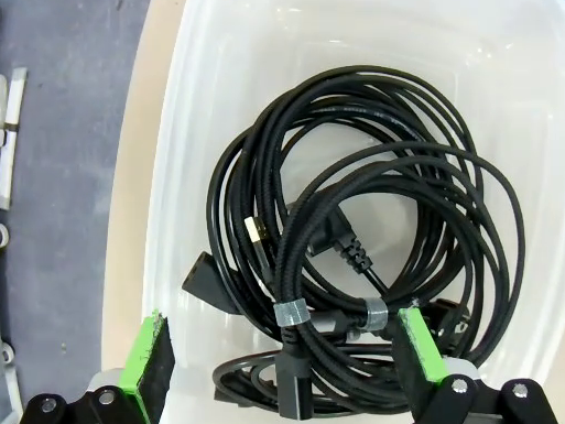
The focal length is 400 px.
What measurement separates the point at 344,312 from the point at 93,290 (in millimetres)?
1232

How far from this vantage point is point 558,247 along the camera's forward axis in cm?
17.4

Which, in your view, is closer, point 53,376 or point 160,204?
point 160,204

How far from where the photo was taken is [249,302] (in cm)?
19.9

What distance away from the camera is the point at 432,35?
25.2 cm

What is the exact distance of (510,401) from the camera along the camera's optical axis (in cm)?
8.4

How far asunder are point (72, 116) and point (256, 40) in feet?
3.742

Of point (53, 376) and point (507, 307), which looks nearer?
point (507, 307)

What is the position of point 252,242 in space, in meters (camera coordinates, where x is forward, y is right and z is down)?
(0.195, -0.015, 0.015)

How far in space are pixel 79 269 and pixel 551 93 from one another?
134.6cm

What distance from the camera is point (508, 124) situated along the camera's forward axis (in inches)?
9.01

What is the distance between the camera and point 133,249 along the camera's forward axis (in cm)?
29.5

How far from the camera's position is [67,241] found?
1203 millimetres

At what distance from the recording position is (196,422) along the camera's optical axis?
31.5 centimetres

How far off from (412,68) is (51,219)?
1.288 metres

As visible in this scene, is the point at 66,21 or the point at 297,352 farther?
the point at 66,21

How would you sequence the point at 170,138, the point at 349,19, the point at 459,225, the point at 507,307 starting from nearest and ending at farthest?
1. the point at 170,138
2. the point at 507,307
3. the point at 459,225
4. the point at 349,19

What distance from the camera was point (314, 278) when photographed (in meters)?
0.203

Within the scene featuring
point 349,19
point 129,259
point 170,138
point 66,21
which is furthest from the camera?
point 66,21

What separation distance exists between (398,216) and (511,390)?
19.5 centimetres

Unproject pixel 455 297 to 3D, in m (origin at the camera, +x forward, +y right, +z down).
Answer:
(0.262, 0.123, 0.061)

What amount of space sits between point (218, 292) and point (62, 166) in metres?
1.212

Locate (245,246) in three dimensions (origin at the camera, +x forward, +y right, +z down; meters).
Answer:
(0.196, -0.018, 0.017)
